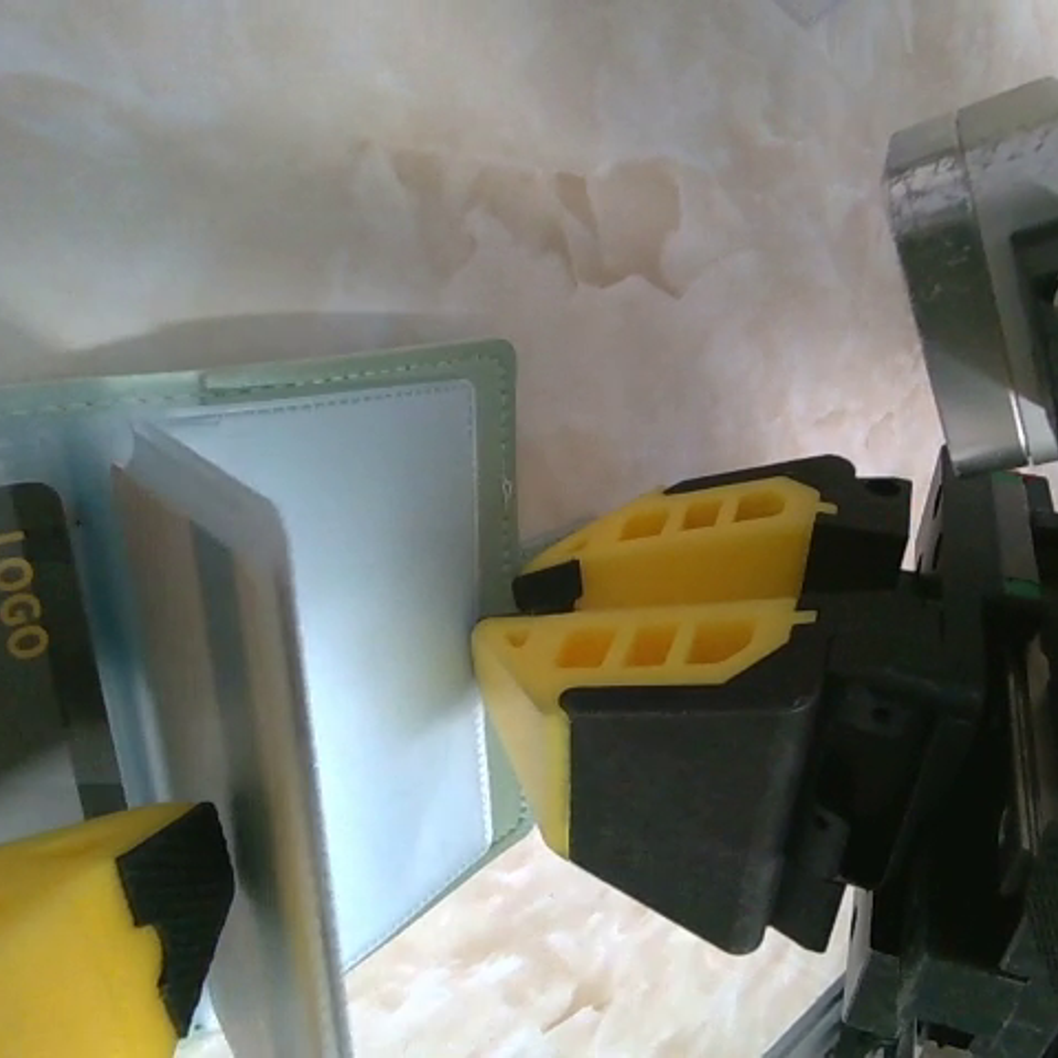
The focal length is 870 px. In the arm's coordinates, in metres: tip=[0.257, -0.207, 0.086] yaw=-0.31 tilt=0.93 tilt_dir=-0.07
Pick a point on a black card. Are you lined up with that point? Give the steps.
Black card: pixel (25, 754)
Spot straight below the gripper: (285, 685)
Gap right in the image: about -0.035 m
Gap up in the image: about 0.001 m
Image right, in the arm's axes = (cos(yaw), sin(yaw)) = (cos(-0.31), sin(-0.31)) = (0.952, -0.305)
Image up, in the arm's axes = (-sin(yaw), cos(yaw)) = (0.305, 0.952)
Move = gap right * image right + gap up * image up = -0.035 * (0.952, -0.305) + 0.001 * (0.305, 0.952) = (-0.033, 0.012) m
Goal = tip + move = (0.257, -0.207) + (-0.033, 0.012) = (0.224, -0.195) m
Length of the move = sqrt((-0.033)^2 + 0.012^2) = 0.035 m
Lined up (within 0.02 m)? 0.035 >= 0.02, so no
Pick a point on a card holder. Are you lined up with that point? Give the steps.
Card holder: pixel (289, 644)
Spot straight below the gripper: (285, 685)
Gap right in the image: about -0.027 m
Gap up in the image: about 0.027 m
Image right, in the arm's axes = (cos(yaw), sin(yaw)) = (cos(-0.31), sin(-0.31)) = (0.952, -0.305)
Image up, in the arm's axes = (-sin(yaw), cos(yaw)) = (0.305, 0.952)
Move = gap right * image right + gap up * image up = -0.027 * (0.952, -0.305) + 0.027 * (0.305, 0.952) = (-0.017, 0.034) m
Goal = tip + move = (0.257, -0.207) + (-0.017, 0.034) = (0.240, -0.173) m
Length of the move = sqrt((-0.017)^2 + 0.034^2) = 0.038 m
Lined up (within 0.02 m)? 0.038 >= 0.02, so no
